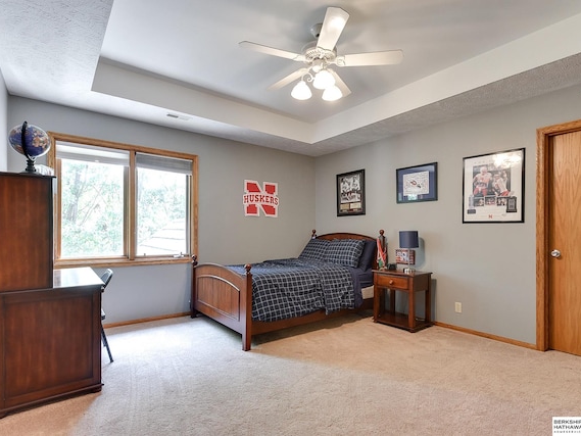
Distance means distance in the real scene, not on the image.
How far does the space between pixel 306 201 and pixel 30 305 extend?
154 inches

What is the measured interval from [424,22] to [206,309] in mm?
3419

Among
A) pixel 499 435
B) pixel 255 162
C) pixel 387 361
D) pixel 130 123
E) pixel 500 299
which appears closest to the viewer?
pixel 499 435

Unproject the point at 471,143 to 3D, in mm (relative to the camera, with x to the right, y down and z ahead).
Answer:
(1929, -795, 3487)

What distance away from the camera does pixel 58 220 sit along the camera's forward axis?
3.46 m

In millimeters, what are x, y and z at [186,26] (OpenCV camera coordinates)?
(-760, -1404, 2447)

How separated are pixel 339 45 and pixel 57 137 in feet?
9.58

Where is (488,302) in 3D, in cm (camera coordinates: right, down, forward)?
(201, 86, 331)

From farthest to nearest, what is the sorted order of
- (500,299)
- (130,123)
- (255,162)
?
(255,162) > (130,123) > (500,299)

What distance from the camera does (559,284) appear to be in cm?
292

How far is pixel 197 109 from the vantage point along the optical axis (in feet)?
12.0

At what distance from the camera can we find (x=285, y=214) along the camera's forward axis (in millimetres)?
5168

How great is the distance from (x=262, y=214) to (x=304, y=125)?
1422 millimetres

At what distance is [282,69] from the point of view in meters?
3.09

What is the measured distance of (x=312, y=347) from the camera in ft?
10.1

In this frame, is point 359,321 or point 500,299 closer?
point 500,299

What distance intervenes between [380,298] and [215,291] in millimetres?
2049

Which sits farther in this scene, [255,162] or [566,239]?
[255,162]

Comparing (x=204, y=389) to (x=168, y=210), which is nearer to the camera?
(x=204, y=389)

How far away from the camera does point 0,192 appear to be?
81.3 inches

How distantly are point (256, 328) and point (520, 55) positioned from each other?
318cm

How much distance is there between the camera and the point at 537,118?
118 inches

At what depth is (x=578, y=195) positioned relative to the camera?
2794 mm
